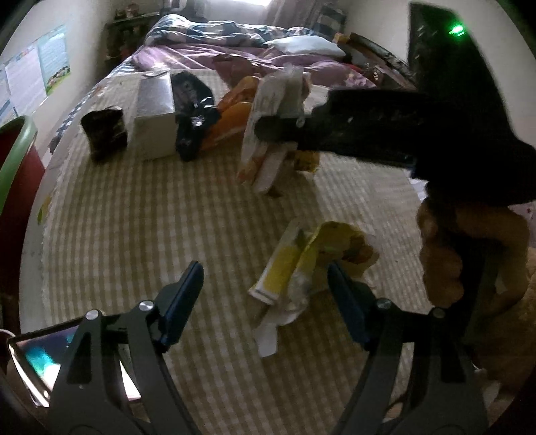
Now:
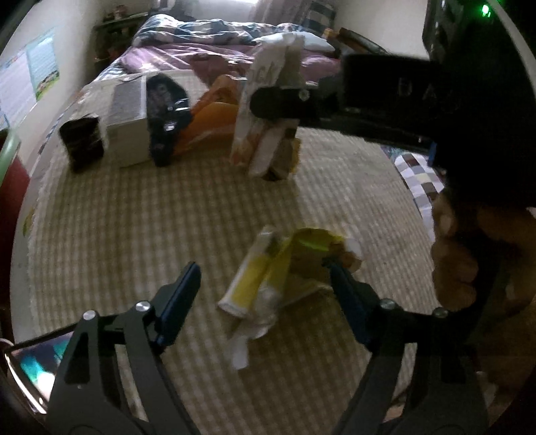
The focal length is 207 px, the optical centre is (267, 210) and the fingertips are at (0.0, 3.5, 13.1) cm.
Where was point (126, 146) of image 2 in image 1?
[152, 138]
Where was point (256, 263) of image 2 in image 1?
[285, 253]
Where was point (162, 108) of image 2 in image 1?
[186, 105]
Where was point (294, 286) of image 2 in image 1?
[318, 277]
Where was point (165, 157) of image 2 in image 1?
[192, 152]
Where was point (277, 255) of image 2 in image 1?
[305, 247]
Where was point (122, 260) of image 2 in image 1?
[146, 250]
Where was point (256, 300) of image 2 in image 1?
[289, 285]
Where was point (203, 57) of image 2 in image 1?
[226, 58]
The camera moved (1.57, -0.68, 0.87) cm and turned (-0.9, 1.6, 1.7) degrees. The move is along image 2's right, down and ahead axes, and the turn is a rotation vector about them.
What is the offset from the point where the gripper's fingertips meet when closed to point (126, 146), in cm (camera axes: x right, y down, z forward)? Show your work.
In image 1: (152, 138)
Lens distortion: too large to triangulate
Depth ≈ 14.7 cm
Right of the camera ≈ -12.7 cm
Down from the camera ≈ -5.8 cm
Offset = (right, down, depth) - fingertips = (-12.7, -5.8, 14.7) - (0.0, 3.5, 13.1) = (-12.7, -9.3, 1.6) cm
Between the fingers? no
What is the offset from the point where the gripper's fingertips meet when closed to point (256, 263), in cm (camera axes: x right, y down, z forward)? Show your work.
In image 1: (285, 253)
Lens distortion: small
With the camera's turn undone = (285, 253) rotated by (0.9, -1.6, -1.7) degrees = (280, 249)
Shift in x = 280 - 256 = 24 px
Pixels from centre = 280 - 267 = 13 px
Depth = (focal length × move right - pixels from centre × move ahead) / shift = (207 × 1.57 - 13 × 0.87) / 24 = (324.99 - 11.31) / 24 = 313.68 / 24 = 13.1 cm
Right of the camera = (x - centre x) × depth / focal length = (256 - 267) × 13.1 / 207 = -0.7 cm
Down from the camera = (y - centre y) × depth / focal length = (263 - 210) × 13.1 / 207 = 3.4 cm
Offset = (right, down, depth) - fingertips = (-0.7, 3.4, 13.1) - (0.0, 3.5, 13.1) = (-0.7, -0.1, 0.0) cm
Between the fingers? yes
